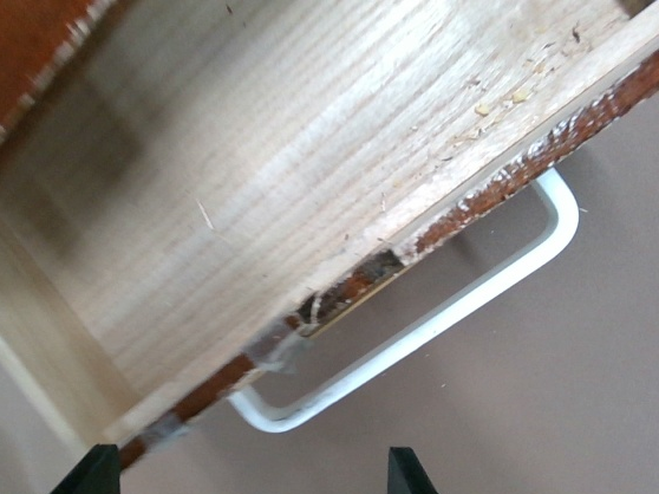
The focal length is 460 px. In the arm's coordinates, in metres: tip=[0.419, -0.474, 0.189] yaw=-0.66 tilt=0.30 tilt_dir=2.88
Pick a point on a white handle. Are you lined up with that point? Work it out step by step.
White handle: at (274, 420)
Spot straight below the gripper: (297, 393)
Error right in the image ~ -0.008 m
Error up in the image ~ -0.009 m
Image right, in the arm's axes = (cos(yaw), sin(yaw)) = (cos(-0.66), sin(-0.66)) = (0.790, -0.613)
Image up, in the arm's axes = (-sin(yaw), cos(yaw)) = (0.613, 0.790)
Move = error right * image right + error up * image up = -0.008 * (0.790, -0.613) + (-0.009) * (0.613, 0.790) = (-0.012, -0.002) m
Goal = tip + move = (0.419, -0.474) + (-0.012, -0.002) = (0.407, -0.476) m
Distance to move = sqrt((-0.012)**2 + (-0.002)**2) = 0.012 m
Lined up (within 0.02 m)? 0.012 < 0.02, so yes
